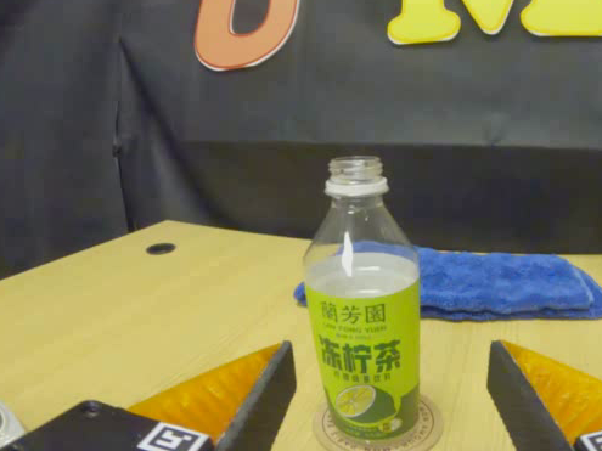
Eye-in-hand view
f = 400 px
The camera depth at the towel at x=504, y=283 is three hundred seventy-seven millimetres.
The Euclidean distance from the spot at pixel x=302, y=136 to the towel at x=504, y=283 measures four hundred twenty-two millimetres.
The estimated distance from the spot at pixel x=470, y=92 to the spot at pixel x=303, y=378 is four hundred forty millimetres.
